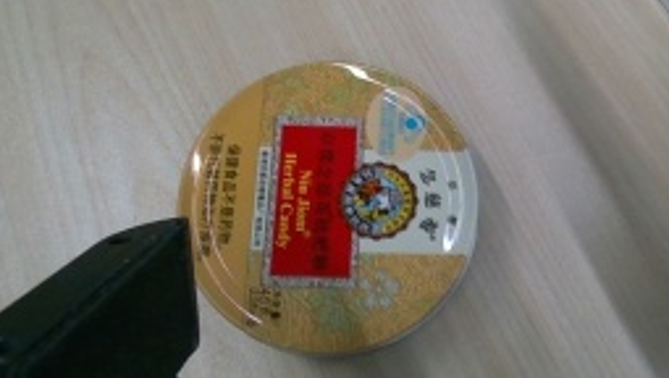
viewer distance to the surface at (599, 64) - 16.0 centimeters.
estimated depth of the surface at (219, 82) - 17.2 centimeters.
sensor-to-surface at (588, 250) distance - 14.7 centimeters.
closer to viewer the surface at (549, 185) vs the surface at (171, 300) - The surface at (171, 300).
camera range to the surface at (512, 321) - 14.4 centimeters.
